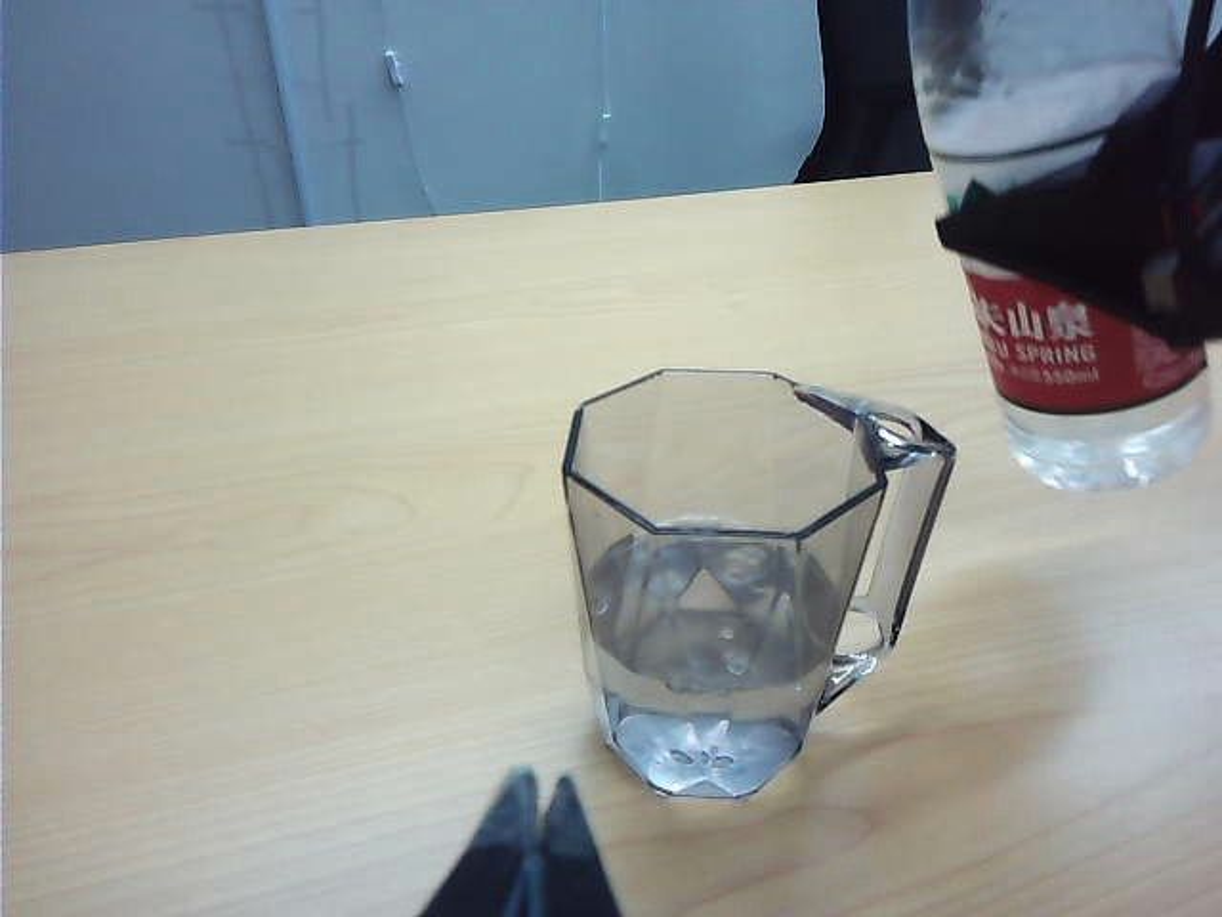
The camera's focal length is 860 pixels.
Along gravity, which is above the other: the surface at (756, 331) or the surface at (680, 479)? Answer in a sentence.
It's the surface at (680, 479).
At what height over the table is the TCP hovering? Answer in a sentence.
I'd estimate 0.133 m.
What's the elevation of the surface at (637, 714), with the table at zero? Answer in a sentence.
It's 0.033 m up.
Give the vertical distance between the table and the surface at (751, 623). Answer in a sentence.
Its height is 0.072 m.
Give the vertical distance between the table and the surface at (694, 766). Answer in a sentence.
It's 0.016 m up.
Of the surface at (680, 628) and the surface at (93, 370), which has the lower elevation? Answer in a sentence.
The surface at (93, 370) is lower.
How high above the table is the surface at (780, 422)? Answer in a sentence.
Its height is 0.091 m.
